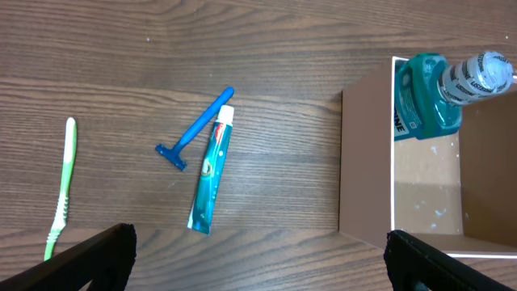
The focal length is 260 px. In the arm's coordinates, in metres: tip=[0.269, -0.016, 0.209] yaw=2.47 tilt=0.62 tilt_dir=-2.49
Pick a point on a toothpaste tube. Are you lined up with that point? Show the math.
Toothpaste tube: at (202, 211)
Spot straight below the gripper: (225, 201)
Gap right in the picture ~ -0.025 m
Gap up in the picture ~ -0.010 m
Picture right, in the arm's axes = (cos(yaw), sin(yaw)) = (cos(2.47), sin(2.47)) = (-0.783, 0.622)
Picture up, in the arm's axes = (-sin(yaw), cos(yaw)) = (-0.622, -0.783)
Move = gap right * picture right + gap up * picture up = -0.025 * (-0.783, 0.622) + (-0.010) * (-0.622, -0.783) = (0.026, -0.008) m
Goal = tip + move = (0.269, -0.016) + (0.026, -0.008) = (0.295, -0.024) m
Distance to move = sqrt(0.026**2 + (-0.008)**2) = 0.027 m
Lined up (within 0.02 m)? 0.027 >= 0.02, so no
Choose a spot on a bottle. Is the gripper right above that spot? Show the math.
Bottle: at (439, 87)
Spot straight below the gripper: (225, 201)
Gap right in the picture ~ 0.161 m
Gap up in the picture ~ 0.099 m
Picture right, in the arm's axes = (cos(yaw), sin(yaw)) = (cos(2.47), sin(2.47)) = (-0.783, 0.622)
Picture up, in the arm's axes = (-sin(yaw), cos(yaw)) = (-0.622, -0.783)
Move = gap right * picture right + gap up * picture up = 0.161 * (-0.783, 0.622) + 0.099 * (-0.622, -0.783) = (-0.188, 0.023) m
Goal = tip + move = (0.269, -0.016) + (-0.188, 0.023) = (0.081, 0.007) m
Distance to move = sqrt((-0.188)**2 + 0.023**2) = 0.189 m
Lined up (within 0.02 m)? 0.189 >= 0.02, so no
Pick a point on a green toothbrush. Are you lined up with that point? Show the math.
Green toothbrush: at (70, 137)
Spot straight below the gripper: (225, 201)
Gap right in the picture ~ -0.170 m
Gap up in the picture ~ 0.068 m
Picture right, in the arm's axes = (cos(yaw), sin(yaw)) = (cos(2.47), sin(2.47)) = (-0.783, 0.622)
Picture up, in the arm's axes = (-sin(yaw), cos(yaw)) = (-0.622, -0.783)
Move = gap right * picture right + gap up * picture up = -0.170 * (-0.783, 0.622) + 0.068 * (-0.622, -0.783) = (0.091, -0.159) m
Goal = tip + move = (0.269, -0.016) + (0.091, -0.159) = (0.360, -0.175) m
Distance to move = sqrt(0.091**2 + (-0.159)**2) = 0.183 m
Lined up (within 0.02 m)? 0.183 >= 0.02, so no
